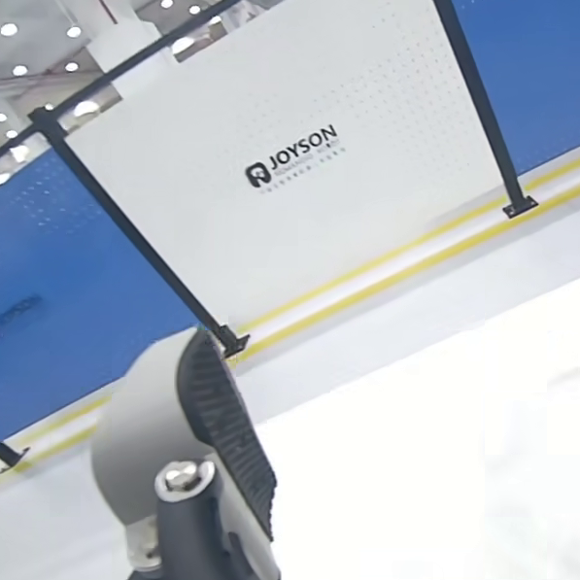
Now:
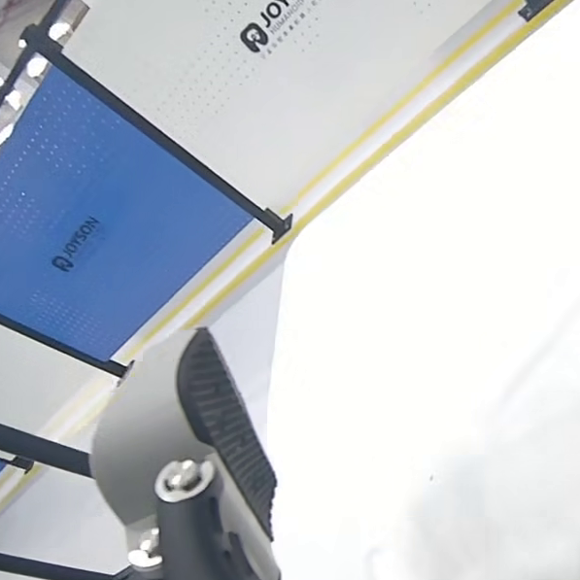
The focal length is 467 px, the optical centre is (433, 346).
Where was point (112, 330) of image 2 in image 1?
[13, 413]
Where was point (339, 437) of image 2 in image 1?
out of view
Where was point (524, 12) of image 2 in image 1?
[507, 209]
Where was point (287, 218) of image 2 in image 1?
[242, 338]
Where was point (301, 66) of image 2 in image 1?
[297, 208]
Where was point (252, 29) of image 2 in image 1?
[257, 167]
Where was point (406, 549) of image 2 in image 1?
out of view
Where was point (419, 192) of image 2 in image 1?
[345, 465]
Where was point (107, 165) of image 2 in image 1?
[76, 248]
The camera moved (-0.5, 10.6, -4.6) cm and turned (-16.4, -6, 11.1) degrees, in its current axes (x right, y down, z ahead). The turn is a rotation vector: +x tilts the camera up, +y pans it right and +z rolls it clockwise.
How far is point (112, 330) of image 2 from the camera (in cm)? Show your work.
In image 1: (13, 413)
Lens distortion: too large to triangulate
Depth by eye ≈ 251.0 cm
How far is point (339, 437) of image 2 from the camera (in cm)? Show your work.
In image 1: out of view, so can't triangulate
Depth by eye ≈ 25.2 cm
